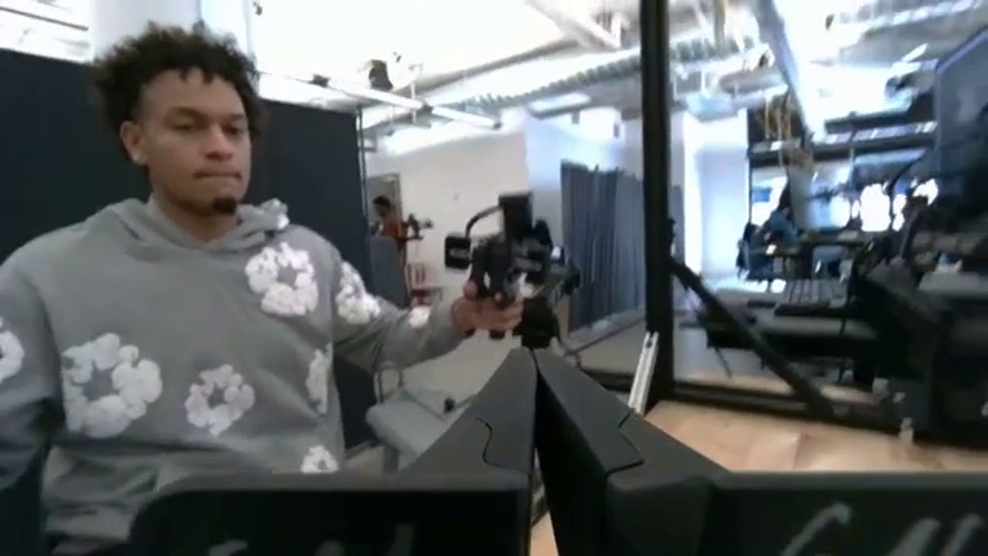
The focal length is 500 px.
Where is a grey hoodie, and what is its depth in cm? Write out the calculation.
Location: (173, 334)
Edges: (167, 220), (248, 468)
Size in pixels = sqrt((248 - 167)^2 + (468 - 220)^2) = 261 px
Actual size: about 38.5 cm
Depth = focal length * actual size / size in pixels = 500 * 38.5 / 261 = 73.8 cm
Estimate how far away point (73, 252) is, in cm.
66.6
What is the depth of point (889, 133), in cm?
391.8
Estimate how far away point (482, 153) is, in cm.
454.1
